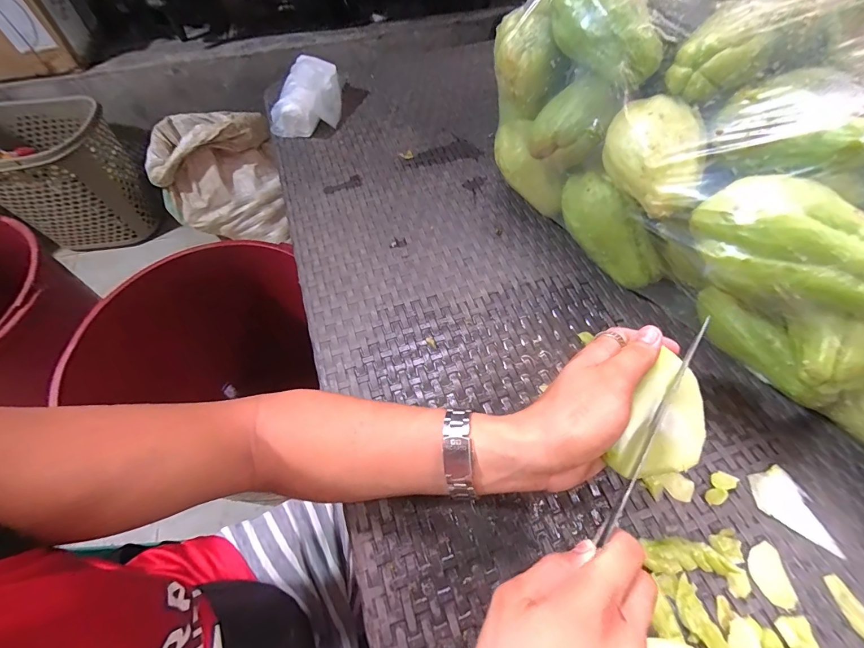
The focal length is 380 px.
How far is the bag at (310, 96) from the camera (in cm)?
60.4
